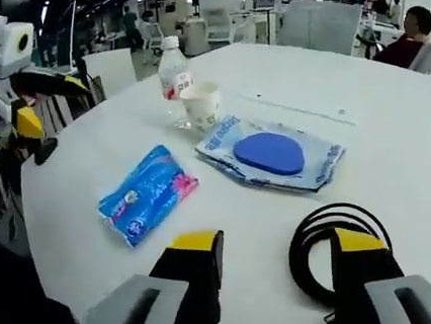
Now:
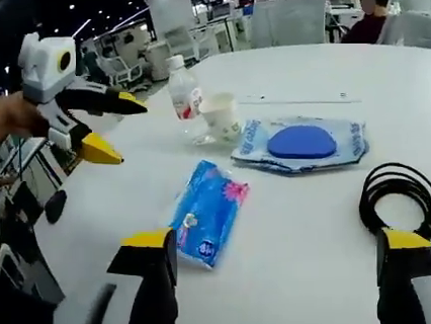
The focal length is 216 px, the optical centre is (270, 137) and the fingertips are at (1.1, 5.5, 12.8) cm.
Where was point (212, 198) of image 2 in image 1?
[159, 184]
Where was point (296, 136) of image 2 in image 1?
[267, 144]
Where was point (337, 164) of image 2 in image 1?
[293, 187]
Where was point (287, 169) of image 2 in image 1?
[241, 176]
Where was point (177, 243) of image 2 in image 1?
[112, 214]
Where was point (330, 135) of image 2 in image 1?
[302, 152]
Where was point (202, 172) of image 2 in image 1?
[155, 156]
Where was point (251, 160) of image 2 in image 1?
[211, 157]
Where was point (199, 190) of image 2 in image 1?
[147, 173]
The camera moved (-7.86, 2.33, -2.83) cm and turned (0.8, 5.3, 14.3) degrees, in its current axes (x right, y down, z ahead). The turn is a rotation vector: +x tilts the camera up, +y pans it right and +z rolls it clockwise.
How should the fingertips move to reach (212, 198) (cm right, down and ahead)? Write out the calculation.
In image 1: (159, 184)
Lens distortion: too large to triangulate
Depth by eye ~ 27.3 cm
Right of the camera ~ -7.8 cm
Down from the camera ~ 8.3 cm
From the fingertips = (right, down, depth) - fingertips = (-7.8, 8.3, 27.3) - (1.1, 5.5, 12.8) = (-8.9, 2.8, 14.5) cm
Would closing now pinch that exact spot? no
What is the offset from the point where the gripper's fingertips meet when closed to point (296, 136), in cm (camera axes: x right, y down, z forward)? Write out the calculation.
In image 1: (267, 144)
Lens distortion: small
With the camera's turn undone = (267, 144) rotated by (-0.8, -5.3, -14.3) degrees = (249, 150)
Shift in x = 249 - 296 = -47 px
Pixels from centre = 249 - 270 = -21 px
Depth = (focal length * move right - pixels from centre * move ahead) / shift = (216 * (-7.86) - (-21) * (-2.83)) / (-47) = (-1697.76 - 59.43) / (-47) = -1757.19 / (-47) = 37.4 cm
Right of the camera = (x - centre x) * depth / focal length = (296 - 270) * 37.4 / 216 = 4.5 cm
Down from the camera = (y - centre y) * depth / focal length = (136 - 137) * 37.4 / 216 = -0.2 cm
From the fingertips = (right, down, depth) - fingertips = (4.5, -0.2, 37.4) - (1.1, 5.5, 12.8) = (3.4, -5.7, 24.6) cm
Would closing now pinch that exact spot? no
